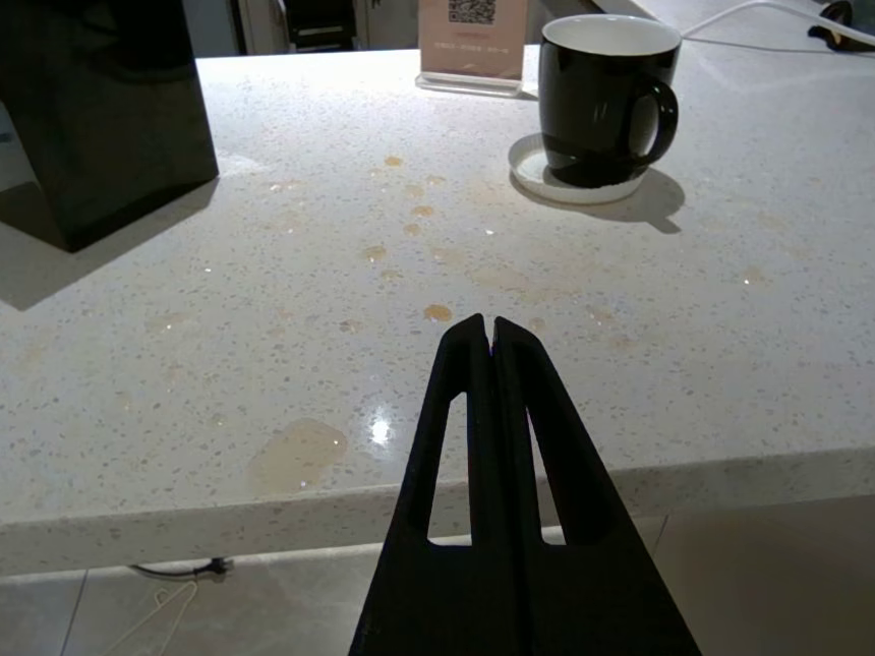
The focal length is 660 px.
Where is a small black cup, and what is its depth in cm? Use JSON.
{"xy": [609, 54], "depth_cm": 43.3}
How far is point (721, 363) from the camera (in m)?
0.345
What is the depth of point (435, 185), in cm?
49.3
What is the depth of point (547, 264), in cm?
41.3
